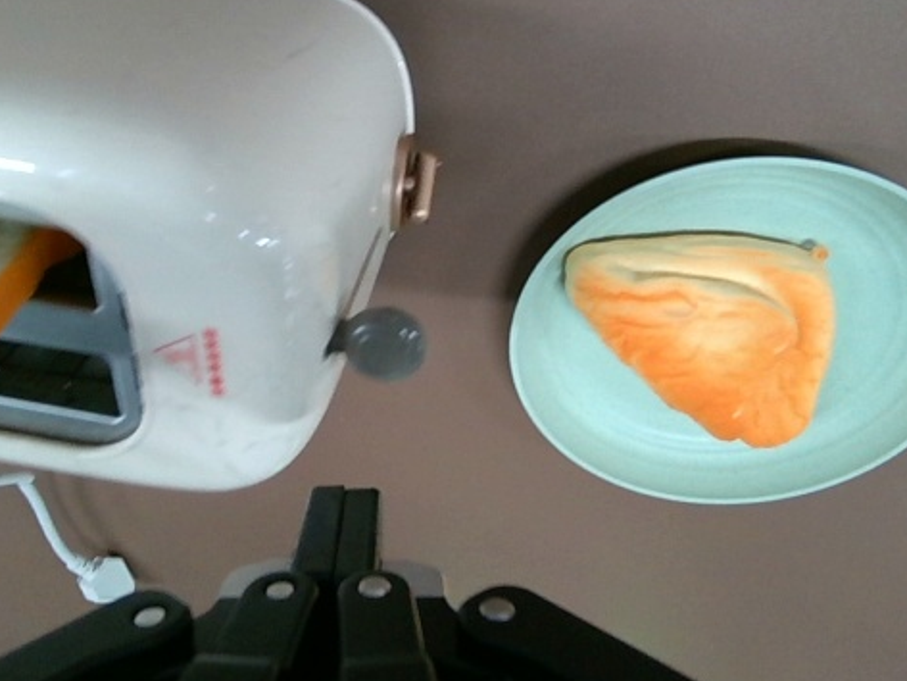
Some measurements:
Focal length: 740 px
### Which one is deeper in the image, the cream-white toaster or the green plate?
green plate

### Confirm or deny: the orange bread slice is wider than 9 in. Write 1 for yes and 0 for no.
0

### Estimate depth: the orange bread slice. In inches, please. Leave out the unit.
12.1

